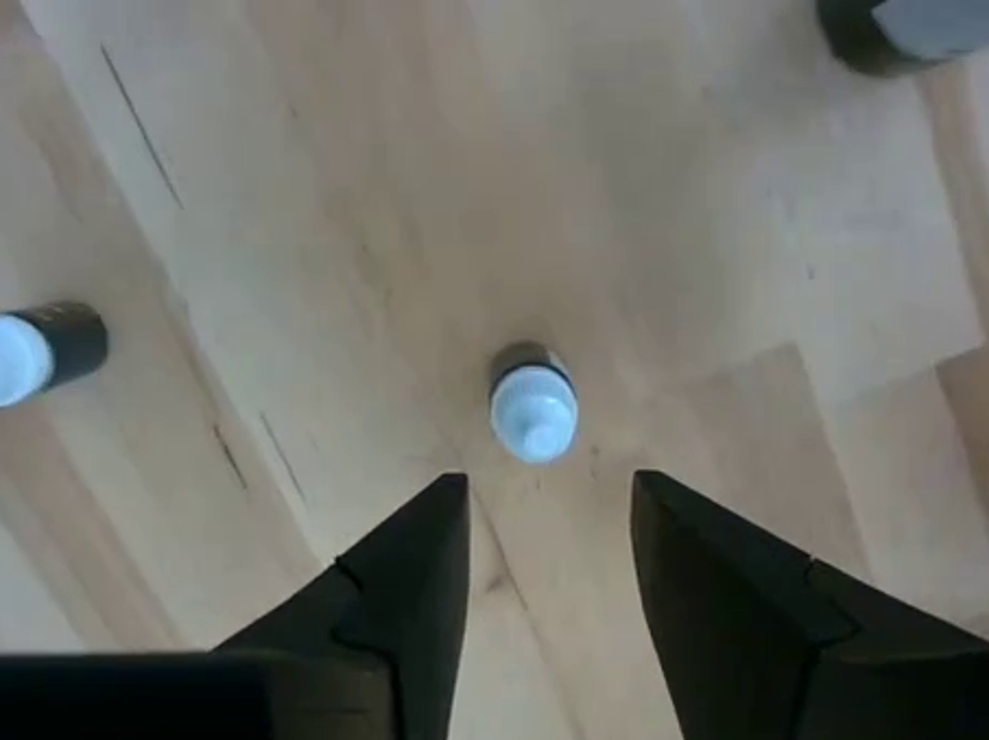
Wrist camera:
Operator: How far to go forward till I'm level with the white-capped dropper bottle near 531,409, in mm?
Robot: 30 mm
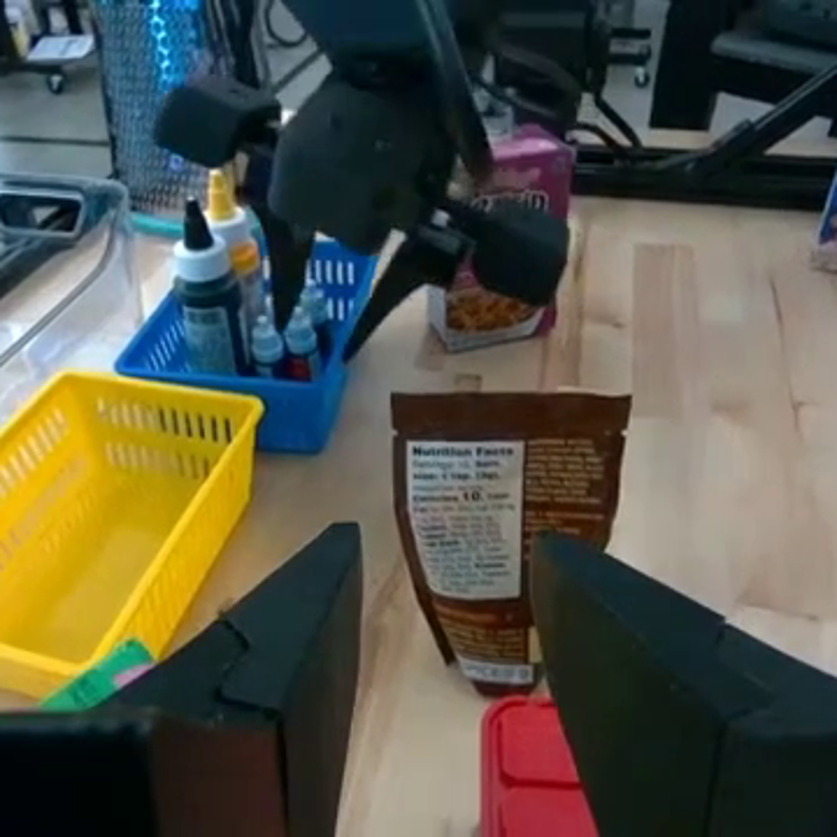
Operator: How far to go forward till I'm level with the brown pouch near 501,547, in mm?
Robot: 142 mm
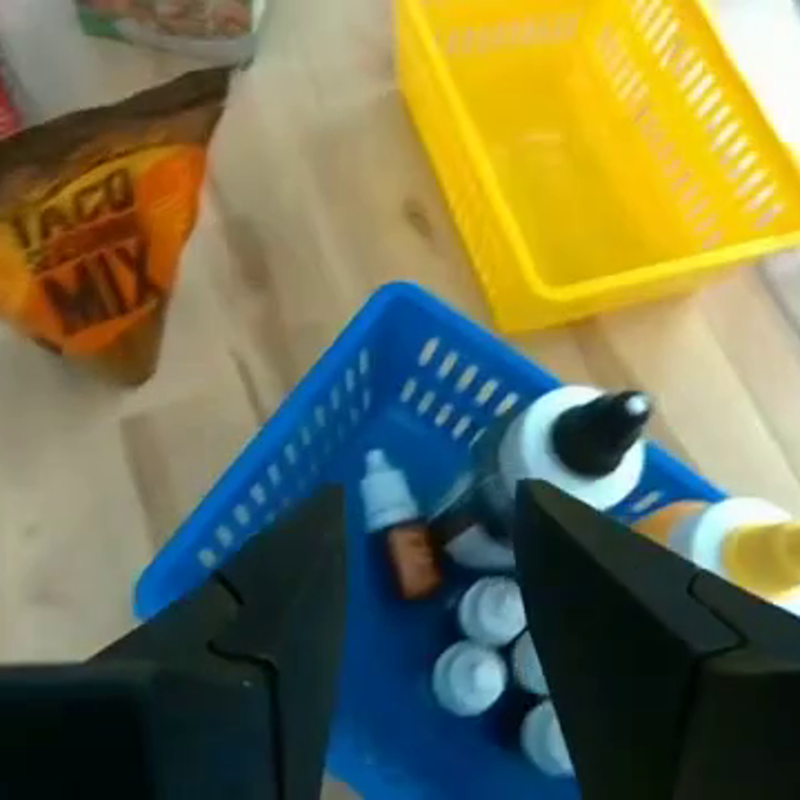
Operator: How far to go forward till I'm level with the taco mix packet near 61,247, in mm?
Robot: 95 mm
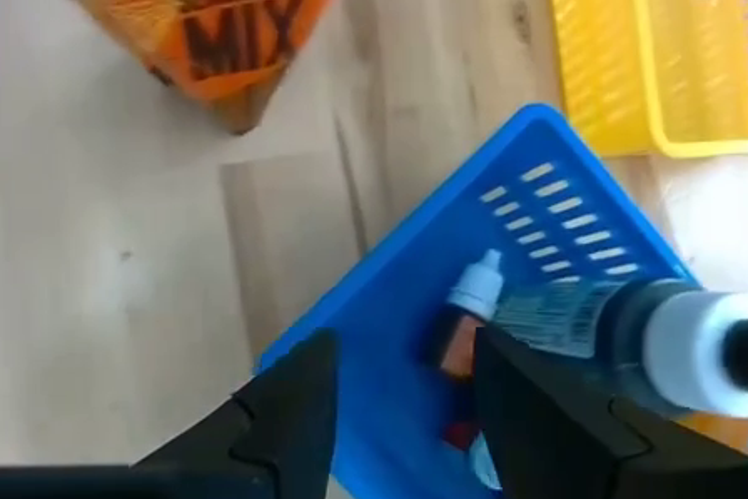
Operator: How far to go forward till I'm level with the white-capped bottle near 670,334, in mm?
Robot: 11 mm
